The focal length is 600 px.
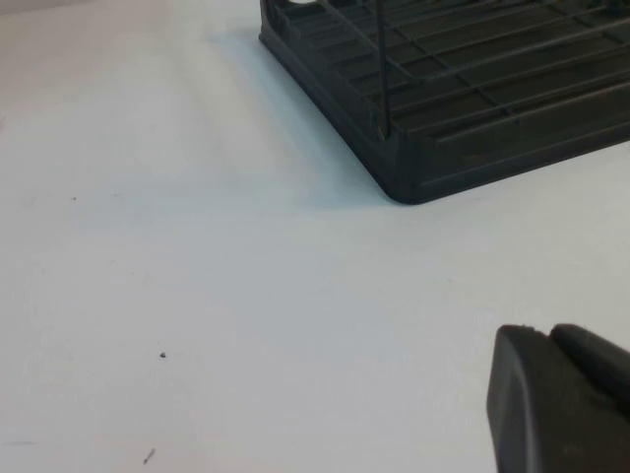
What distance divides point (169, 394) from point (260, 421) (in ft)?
0.153

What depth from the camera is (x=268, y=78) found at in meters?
0.521

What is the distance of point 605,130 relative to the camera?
1.214 feet

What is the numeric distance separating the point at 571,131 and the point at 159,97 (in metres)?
0.329

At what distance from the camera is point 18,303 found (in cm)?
33.6

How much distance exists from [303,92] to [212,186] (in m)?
0.138

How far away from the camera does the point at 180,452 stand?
10.02 inches

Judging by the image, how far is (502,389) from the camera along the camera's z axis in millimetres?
101

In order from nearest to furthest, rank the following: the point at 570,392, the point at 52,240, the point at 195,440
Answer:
the point at 570,392 → the point at 195,440 → the point at 52,240

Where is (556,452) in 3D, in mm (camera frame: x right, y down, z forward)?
(28, 24, 70)

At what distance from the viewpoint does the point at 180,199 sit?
1.303 ft

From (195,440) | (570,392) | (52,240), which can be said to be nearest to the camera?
(570,392)

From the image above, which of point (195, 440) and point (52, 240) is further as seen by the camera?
point (52, 240)

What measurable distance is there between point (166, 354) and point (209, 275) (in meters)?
0.056

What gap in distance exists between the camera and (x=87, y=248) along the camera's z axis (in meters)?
0.366

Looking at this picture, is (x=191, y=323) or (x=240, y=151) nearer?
(x=191, y=323)

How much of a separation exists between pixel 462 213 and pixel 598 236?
7.2 cm

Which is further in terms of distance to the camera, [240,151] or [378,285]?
[240,151]

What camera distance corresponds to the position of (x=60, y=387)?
0.944 feet

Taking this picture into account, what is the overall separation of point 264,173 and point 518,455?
1.155 feet

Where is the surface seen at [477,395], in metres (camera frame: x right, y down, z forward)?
(0.068, 0.065, 0.256)

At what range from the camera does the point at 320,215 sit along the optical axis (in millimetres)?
369

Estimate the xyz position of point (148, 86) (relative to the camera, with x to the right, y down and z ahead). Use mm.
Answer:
(-150, -138, 533)
